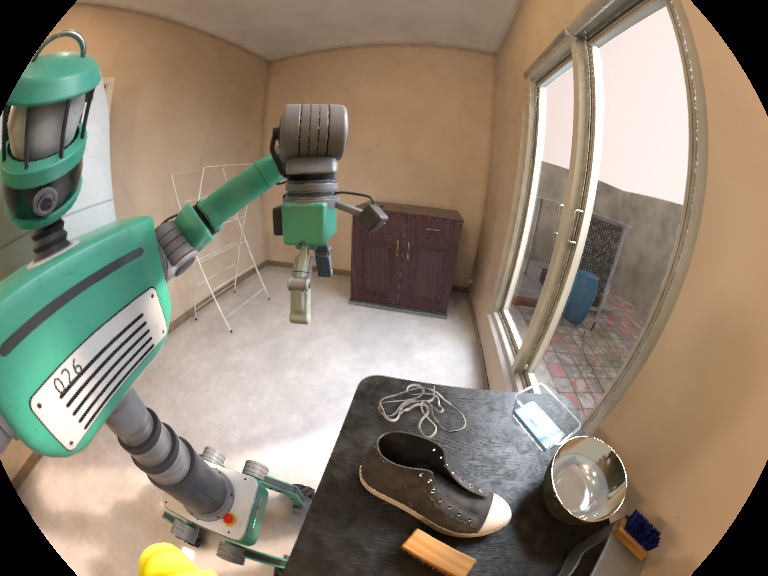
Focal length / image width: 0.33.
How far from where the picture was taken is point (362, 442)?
444mm

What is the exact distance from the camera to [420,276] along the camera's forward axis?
2.147 metres

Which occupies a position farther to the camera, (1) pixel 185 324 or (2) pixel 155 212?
(1) pixel 185 324

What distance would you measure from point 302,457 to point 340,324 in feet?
3.912

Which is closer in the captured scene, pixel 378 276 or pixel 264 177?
pixel 264 177

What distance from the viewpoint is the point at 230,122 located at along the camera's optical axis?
6.031 feet

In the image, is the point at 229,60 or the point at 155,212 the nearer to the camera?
the point at 155,212

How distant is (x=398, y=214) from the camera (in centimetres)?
197.4

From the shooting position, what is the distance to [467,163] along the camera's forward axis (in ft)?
7.186

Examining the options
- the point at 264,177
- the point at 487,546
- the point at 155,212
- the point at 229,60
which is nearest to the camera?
the point at 487,546

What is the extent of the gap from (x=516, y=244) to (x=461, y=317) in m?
0.993

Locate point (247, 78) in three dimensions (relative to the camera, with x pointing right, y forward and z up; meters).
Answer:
(-1.466, 1.777, 2.251)

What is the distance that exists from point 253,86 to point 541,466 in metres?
3.521

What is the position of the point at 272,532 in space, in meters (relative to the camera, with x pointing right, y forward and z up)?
(-0.455, 0.615, -0.999)

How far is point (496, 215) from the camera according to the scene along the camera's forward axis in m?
1.836

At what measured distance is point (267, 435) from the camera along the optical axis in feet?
3.505

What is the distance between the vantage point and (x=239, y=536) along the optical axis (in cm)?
36.7

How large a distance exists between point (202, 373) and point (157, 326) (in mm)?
1435

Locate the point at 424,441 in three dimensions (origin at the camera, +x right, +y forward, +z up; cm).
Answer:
(6.2, 33.4, -23.4)

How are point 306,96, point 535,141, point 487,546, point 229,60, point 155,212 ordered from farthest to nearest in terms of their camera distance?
point 306,96 → point 229,60 → point 155,212 → point 535,141 → point 487,546

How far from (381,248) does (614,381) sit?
73.64 inches

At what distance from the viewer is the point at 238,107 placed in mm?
1854

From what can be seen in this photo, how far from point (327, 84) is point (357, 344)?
8.653ft
